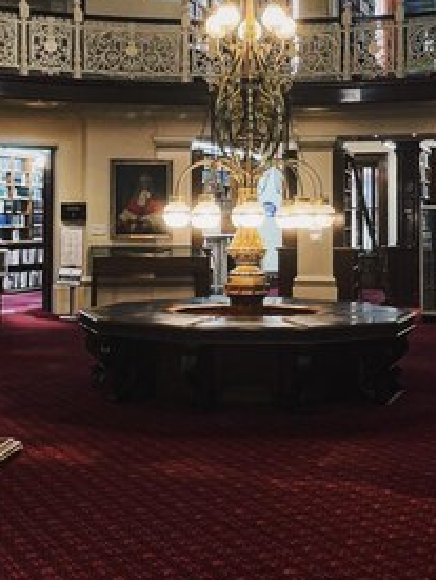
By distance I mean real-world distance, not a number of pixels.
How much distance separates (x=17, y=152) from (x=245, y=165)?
427 inches

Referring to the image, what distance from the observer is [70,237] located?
14.5 m

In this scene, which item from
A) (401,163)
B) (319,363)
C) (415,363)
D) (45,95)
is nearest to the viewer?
(319,363)

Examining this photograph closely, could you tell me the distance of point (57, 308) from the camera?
14.5m

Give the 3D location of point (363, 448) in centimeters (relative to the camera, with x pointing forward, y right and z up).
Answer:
(637, 86, -92)

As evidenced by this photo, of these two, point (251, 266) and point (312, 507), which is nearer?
point (312, 507)

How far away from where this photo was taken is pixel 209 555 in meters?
4.48

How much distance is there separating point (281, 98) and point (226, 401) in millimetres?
2200

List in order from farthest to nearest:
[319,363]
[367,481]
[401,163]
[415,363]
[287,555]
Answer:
[401,163] > [415,363] > [319,363] > [367,481] > [287,555]

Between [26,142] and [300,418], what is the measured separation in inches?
328

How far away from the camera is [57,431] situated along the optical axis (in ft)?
22.4

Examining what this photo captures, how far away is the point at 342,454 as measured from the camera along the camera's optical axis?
20.4 ft

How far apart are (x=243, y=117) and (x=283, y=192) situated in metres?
1.55

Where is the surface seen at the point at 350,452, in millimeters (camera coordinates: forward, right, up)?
(6256, 770, -932)

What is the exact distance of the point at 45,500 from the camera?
5270mm

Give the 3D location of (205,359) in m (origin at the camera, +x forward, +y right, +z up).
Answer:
(7.30, -0.09, -0.47)

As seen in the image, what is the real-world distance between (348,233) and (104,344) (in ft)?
29.8

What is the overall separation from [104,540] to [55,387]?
12.9 feet

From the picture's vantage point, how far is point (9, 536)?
15.5 ft

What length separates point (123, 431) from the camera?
681 centimetres

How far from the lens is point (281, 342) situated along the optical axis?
23.1 ft

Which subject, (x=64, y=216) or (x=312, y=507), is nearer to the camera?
(x=312, y=507)

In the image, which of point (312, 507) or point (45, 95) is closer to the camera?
point (312, 507)
